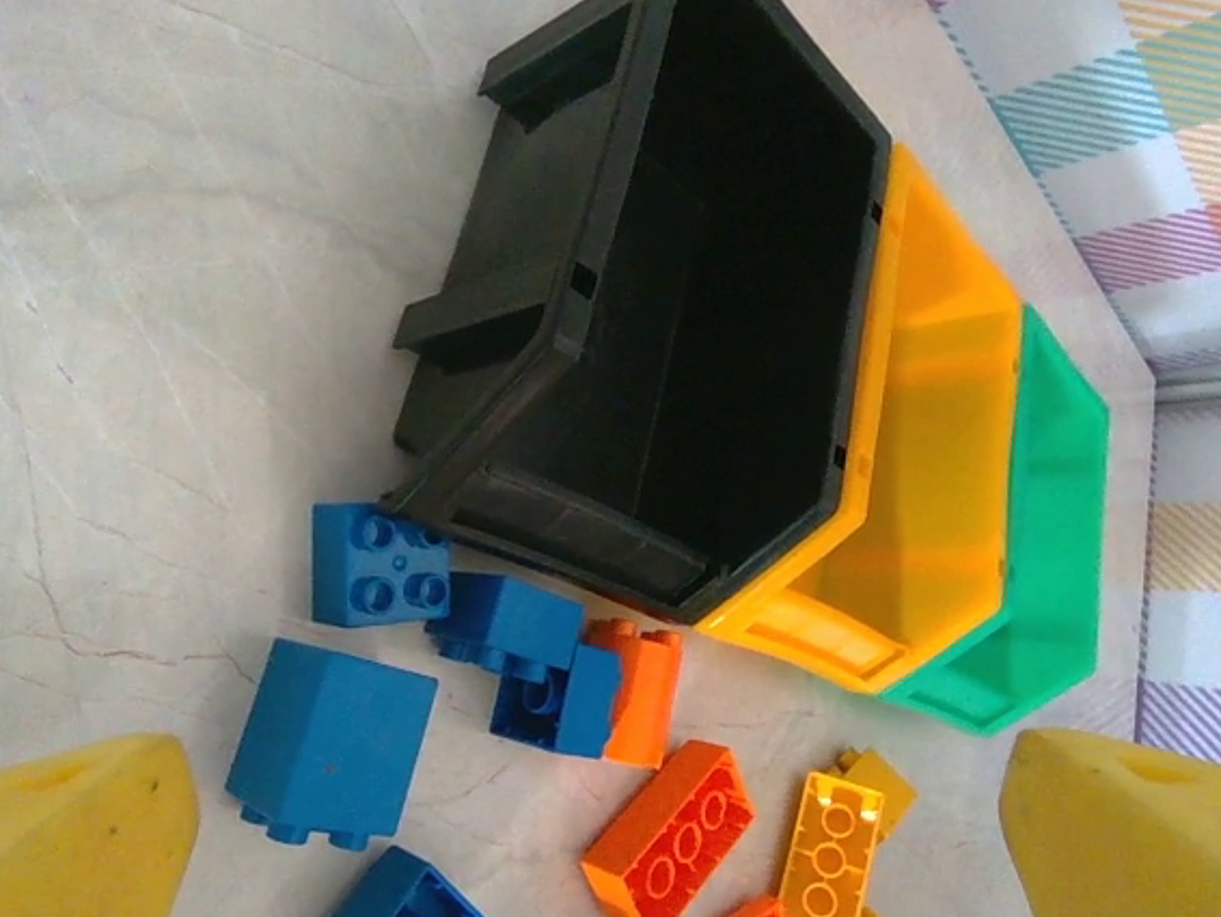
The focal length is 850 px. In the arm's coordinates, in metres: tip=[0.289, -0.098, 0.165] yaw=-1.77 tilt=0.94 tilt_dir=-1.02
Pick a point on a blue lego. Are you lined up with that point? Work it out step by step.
Blue lego: at (331, 743)
Going straight down, the gripper lands at: (148, 666)
Error right in the picture: about 0.030 m
Error up in the picture: about -0.017 m
Picture right, in the arm's axes = (cos(yaw), sin(yaw)) = (cos(-1.77), sin(-1.77)) = (-0.198, -0.980)
Picture up, in the arm's axes = (-sin(yaw), cos(yaw)) = (0.980, -0.198)
Move = error right * picture right + error up * picture up = 0.030 * (-0.198, -0.980) + (-0.017) * (0.980, -0.198) = (-0.023, -0.026) m
Goal = tip + move = (0.289, -0.098) + (-0.023, -0.026) = (0.266, -0.124) m
Length of the move = sqrt((-0.023)^2 + (-0.026)^2) = 0.035 m
Lined up (within 0.02 m)? 0.035 >= 0.02, so no
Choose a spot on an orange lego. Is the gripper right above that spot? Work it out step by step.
Orange lego: at (656, 853)
Going straight down, the gripper lands at: (148, 666)
Error right in the picture: about 0.159 m
Error up in the picture: about -0.073 m
Picture right, in the arm's axes = (cos(yaw), sin(yaw)) = (cos(-1.77), sin(-1.77)) = (-0.198, -0.980)
Picture up, in the arm's axes = (-sin(yaw), cos(yaw)) = (0.980, -0.198)
Move = error right * picture right + error up * picture up = 0.159 * (-0.198, -0.980) + (-0.073) * (0.980, -0.198) = (-0.103, -0.141) m
Goal = tip + move = (0.289, -0.098) + (-0.103, -0.141) = (0.186, -0.239) m
Length of the move = sqrt((-0.103)^2 + (-0.141)^2) = 0.175 m
Lined up (within 0.02 m)? 0.175 >= 0.02, so no
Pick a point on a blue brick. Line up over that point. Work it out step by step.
Blue brick: at (512, 626)
Going straight down, the gripper lands at: (148, 666)
Error right in the picture: about 0.081 m
Error up in the picture: about 0.006 m
Picture right, in the arm's axes = (cos(yaw), sin(yaw)) = (cos(-1.77), sin(-1.77)) = (-0.198, -0.980)
Picture up, in the arm's axes = (-sin(yaw), cos(yaw)) = (0.980, -0.198)
Move = error right * picture right + error up * picture up = 0.081 * (-0.198, -0.980) + 0.006 * (0.980, -0.198) = (-0.010, -0.081) m
Goal = tip + move = (0.289, -0.098) + (-0.010, -0.081) = (0.279, -0.179) m
Length of the move = sqrt((-0.010)^2 + (-0.081)^2) = 0.082 m
Already lined up (within 0.02 m)? 0.082 >= 0.02, so no
